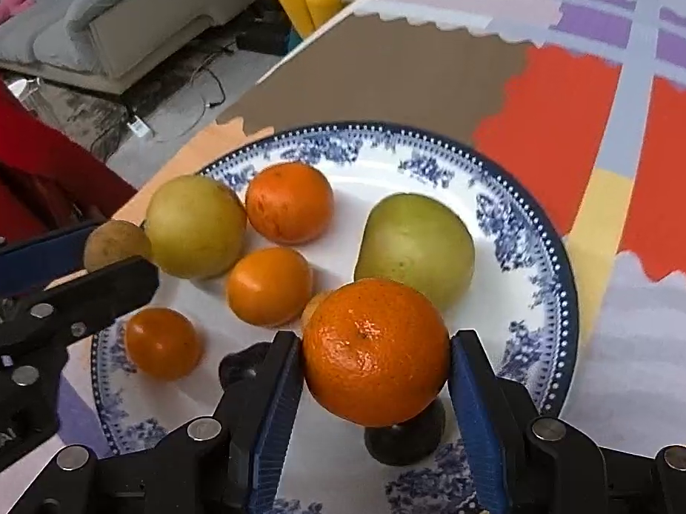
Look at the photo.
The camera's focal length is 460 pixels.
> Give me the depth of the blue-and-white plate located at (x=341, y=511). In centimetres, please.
13 cm
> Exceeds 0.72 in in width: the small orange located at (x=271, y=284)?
yes
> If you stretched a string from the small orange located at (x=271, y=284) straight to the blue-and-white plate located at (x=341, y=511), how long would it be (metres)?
0.09 m
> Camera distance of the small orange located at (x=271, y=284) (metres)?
0.17 m
